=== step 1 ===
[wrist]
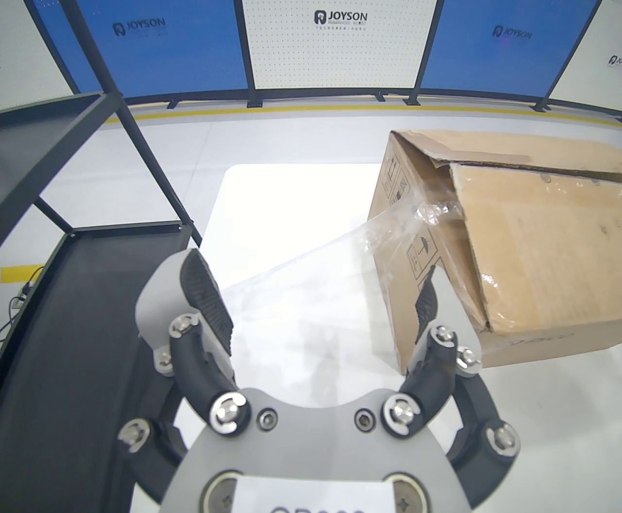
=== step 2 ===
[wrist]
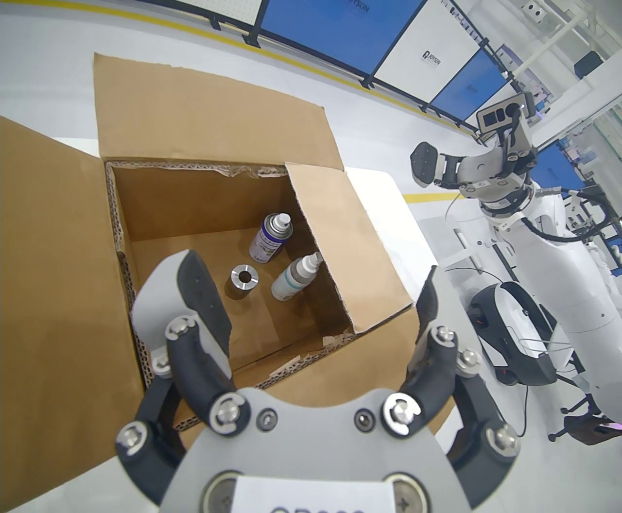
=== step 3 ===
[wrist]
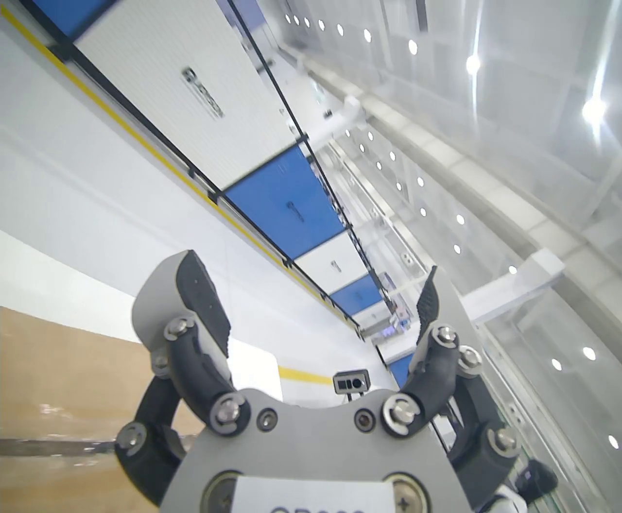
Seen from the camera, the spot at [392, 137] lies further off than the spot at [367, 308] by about 83.1 centimeters.
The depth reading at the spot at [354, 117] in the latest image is 602.0 centimeters.
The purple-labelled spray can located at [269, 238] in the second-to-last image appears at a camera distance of 33.6 centimeters.
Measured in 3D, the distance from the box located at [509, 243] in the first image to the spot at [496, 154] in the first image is 9.8 centimeters.
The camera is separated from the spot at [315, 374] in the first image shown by 26.6 centimeters.
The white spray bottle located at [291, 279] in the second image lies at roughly 32.9 centimeters from the camera.
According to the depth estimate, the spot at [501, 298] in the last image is 427.1 centimeters from the camera.
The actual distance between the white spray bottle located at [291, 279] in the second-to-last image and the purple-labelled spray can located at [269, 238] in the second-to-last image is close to 6.8 centimeters.
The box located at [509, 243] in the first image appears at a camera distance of 15.6 centimeters.
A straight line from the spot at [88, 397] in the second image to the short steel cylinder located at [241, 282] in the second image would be 21.0 centimeters long.
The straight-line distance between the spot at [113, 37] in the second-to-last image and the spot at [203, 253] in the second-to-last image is 181.6 centimeters.
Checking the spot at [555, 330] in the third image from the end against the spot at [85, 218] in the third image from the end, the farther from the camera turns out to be the spot at [85, 218] in the third image from the end.
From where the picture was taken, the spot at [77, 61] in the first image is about 155.9 centimeters away.
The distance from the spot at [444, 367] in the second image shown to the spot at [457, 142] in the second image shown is 446.2 centimeters.
